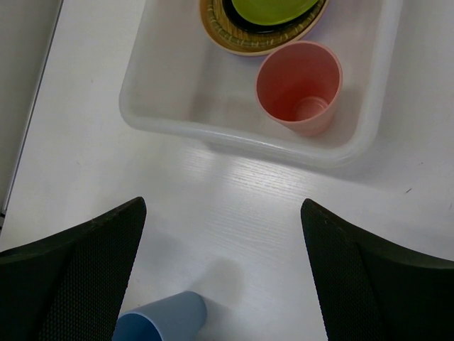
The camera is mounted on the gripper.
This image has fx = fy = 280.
Question: Along the camera's axes, how far is it from the pink cup @ <300, 76> to the black plate @ <245, 25> in each of left/right, up/down and forward/back? Measure in centimetres.
Answer: Left: 6.4 centimetres, up: 9.7 centimetres and forward: 6.7 centimetres

Question: Imagine someone sliding the lime green plate @ <260, 12> over to the blue cup @ <175, 317>. Right or left, in the image?
Answer: Left

Question: Is it necessary for the woven bamboo plate @ <238, 42> to move right to become aligned with the motionless gripper?
Answer: No

Question: Determine whether a 21 centimetres forward translation of the gripper leaves the fingertips short of the point level with the lime green plate @ <260, 12>.
Answer: Yes

Question: Does moving the gripper forward 20 centimetres result in the fingertips stopping short of the woven bamboo plate @ <238, 42>?
Answer: Yes

